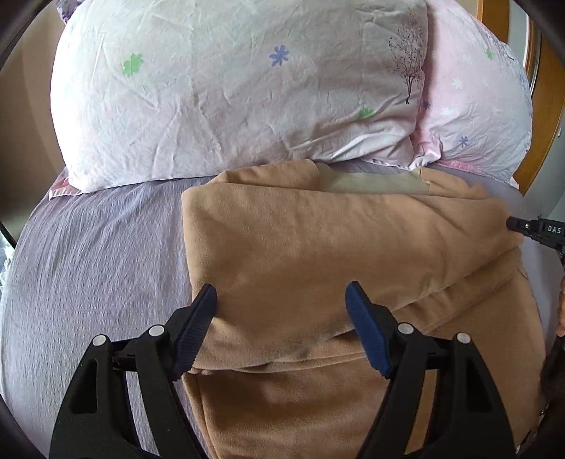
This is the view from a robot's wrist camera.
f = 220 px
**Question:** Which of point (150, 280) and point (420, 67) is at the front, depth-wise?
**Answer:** point (150, 280)

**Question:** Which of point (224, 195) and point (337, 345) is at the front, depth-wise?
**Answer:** point (337, 345)

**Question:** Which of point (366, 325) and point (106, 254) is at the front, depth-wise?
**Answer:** point (366, 325)

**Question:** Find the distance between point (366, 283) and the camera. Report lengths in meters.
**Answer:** 0.142m

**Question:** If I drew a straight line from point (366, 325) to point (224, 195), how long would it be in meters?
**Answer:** 0.149m

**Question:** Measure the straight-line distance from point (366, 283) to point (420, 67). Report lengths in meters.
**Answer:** 0.295m

